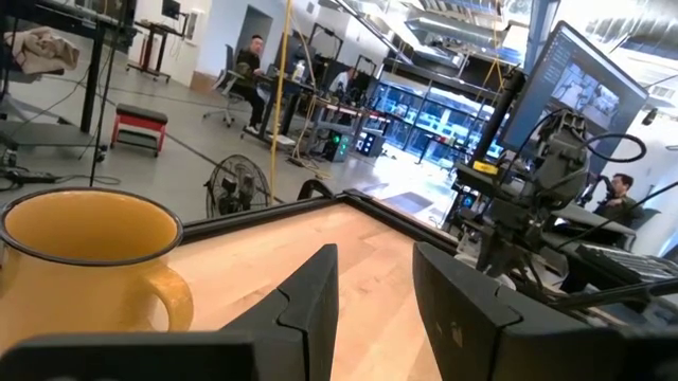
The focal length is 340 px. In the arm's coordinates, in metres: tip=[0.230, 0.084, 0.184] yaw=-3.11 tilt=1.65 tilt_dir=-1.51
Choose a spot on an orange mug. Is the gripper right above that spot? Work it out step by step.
Orange mug: pixel (90, 237)
Spot straight below the gripper: below the image
Error right in the image ≈ -0.177 m
Error up in the image ≈ 0.151 m
Image right, in the arm's axes = (cos(yaw), sin(yaw)) = (cos(-3.11), sin(-3.11)) = (-1.000, -0.032)
Image up, in the arm's axes = (-sin(yaw), cos(yaw)) = (0.032, -1.000)
Move = error right × image right + error up × image up = -0.177 × (-1.000, -0.032) + 0.151 × (0.032, -1.000) = (0.182, -0.145) m
New position = tip + move = (0.230, 0.084) + (0.182, -0.145) = (0.412, -0.061) m
Length of the move = √(0.182² + (-0.145)²) = 0.233 m
Lined up (within 0.02 m)? 0.233 ≥ 0.02, so no
